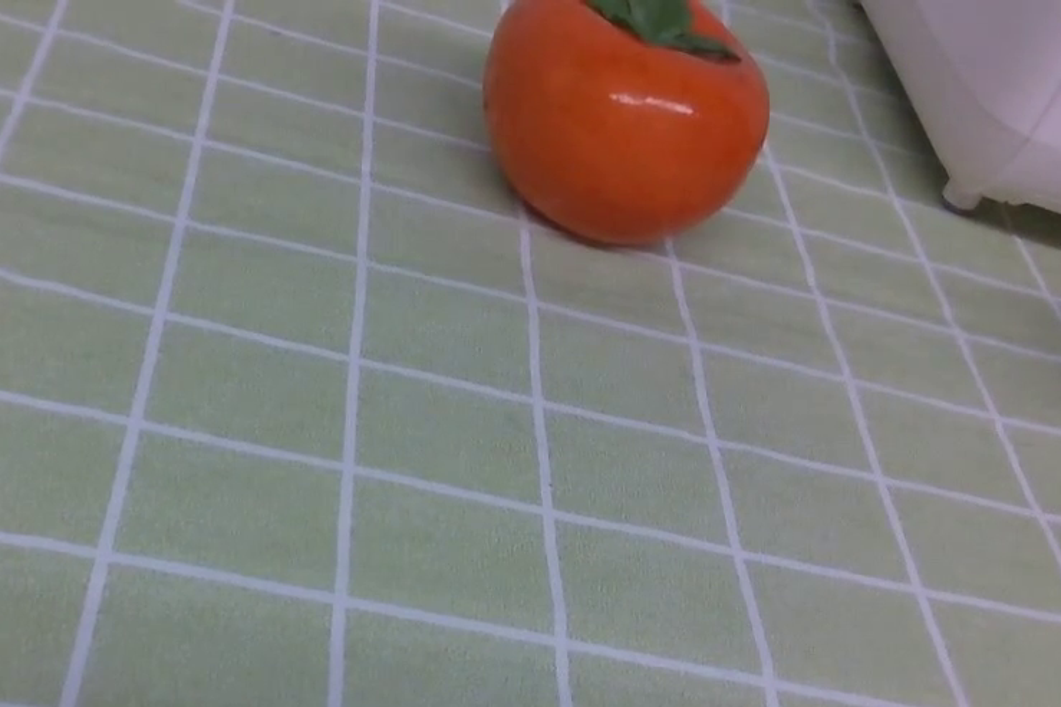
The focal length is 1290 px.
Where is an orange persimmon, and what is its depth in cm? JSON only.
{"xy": [623, 124], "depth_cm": 34.3}
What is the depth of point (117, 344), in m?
0.292
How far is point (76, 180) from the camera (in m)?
0.329
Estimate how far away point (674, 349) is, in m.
0.350
